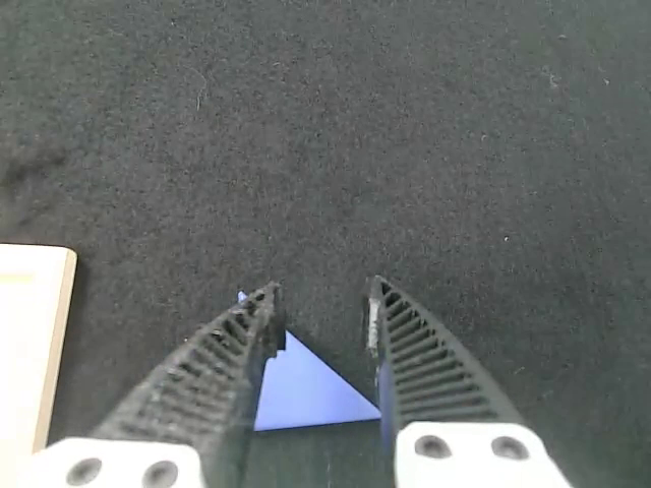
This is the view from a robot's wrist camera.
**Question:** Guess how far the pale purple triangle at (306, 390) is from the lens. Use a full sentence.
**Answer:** The depth at the pale purple triangle at (306, 390) is 16 cm.

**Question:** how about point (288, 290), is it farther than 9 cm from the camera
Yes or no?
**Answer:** Yes.

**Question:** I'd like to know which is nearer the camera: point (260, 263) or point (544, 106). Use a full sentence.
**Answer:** Out of point (260, 263) and point (544, 106), closest to the camera is point (260, 263).

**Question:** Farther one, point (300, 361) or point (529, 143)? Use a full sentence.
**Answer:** Between point (300, 361) and point (529, 143), the more distant from the lens is point (529, 143).

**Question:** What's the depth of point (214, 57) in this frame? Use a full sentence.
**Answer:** Point (214, 57) sits 21 cm from the camera.

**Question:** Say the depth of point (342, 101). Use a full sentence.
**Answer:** By my estimate, point (342, 101) is 21 cm from the camera.

